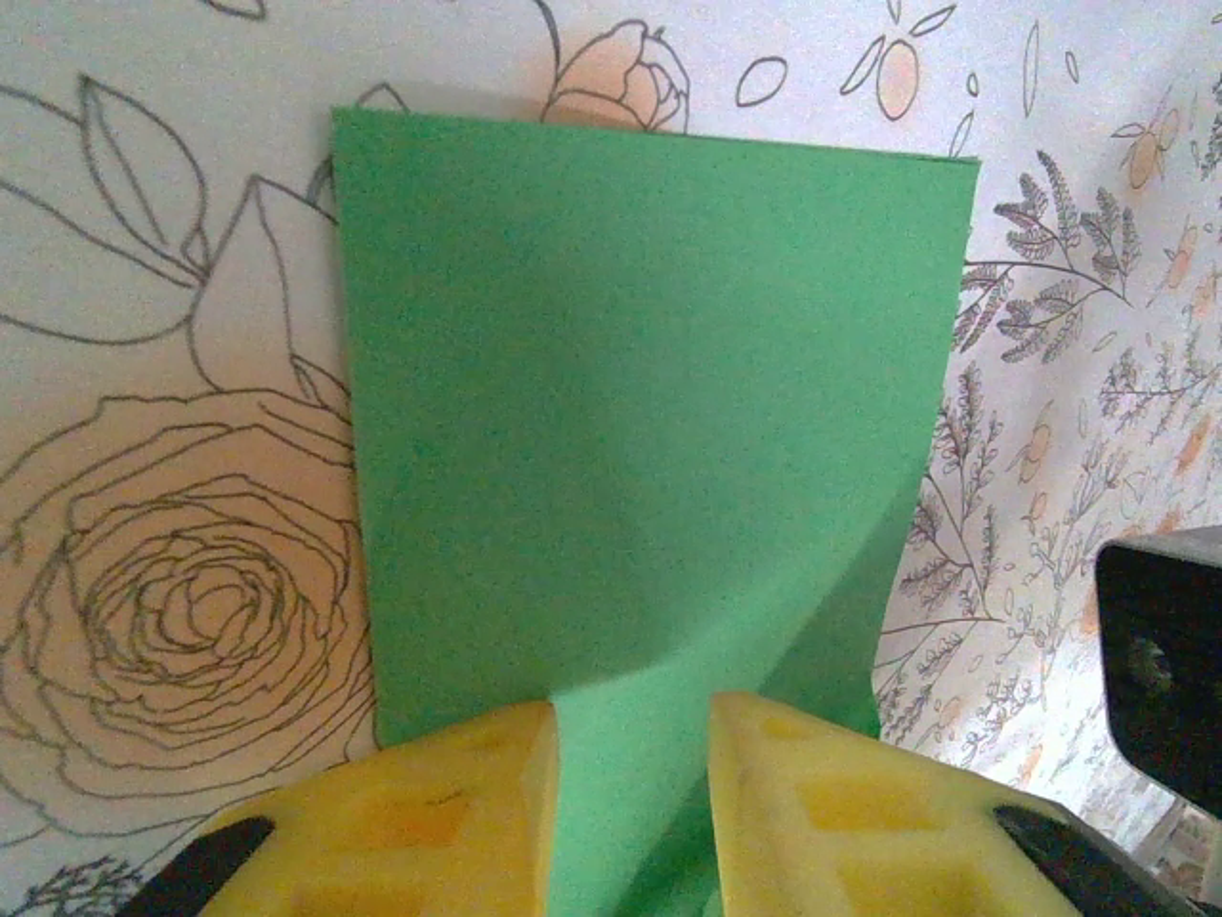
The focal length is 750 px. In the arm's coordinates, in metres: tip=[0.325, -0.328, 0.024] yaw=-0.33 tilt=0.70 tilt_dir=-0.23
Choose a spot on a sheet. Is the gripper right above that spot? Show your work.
Sheet: pixel (631, 342)
Going straight down, the gripper lands at: (602, 708)
Gap right in the picture ≈ 0.004 m
Gap up in the picture ≈ 0.049 m
Picture right, in the arm's axes = (cos(yaw), sin(yaw)) = (cos(-0.33), sin(-0.33)) = (0.946, -0.324)
Picture up, in the arm's axes = (-sin(yaw), cos(yaw)) = (0.324, 0.946)
Move = gap right × picture right + gap up × picture up = 0.004 × (0.946, -0.324) + 0.049 × (0.324, 0.946) = (0.020, 0.045) m
Target = tip + move = (0.325, -0.328) + (0.020, 0.045) = (0.345, -0.283) m
Distance to move = √(0.020² + 0.045²) = 0.049 m
Lined up (within 0.02 m)? 0.049 ≥ 0.02, so no
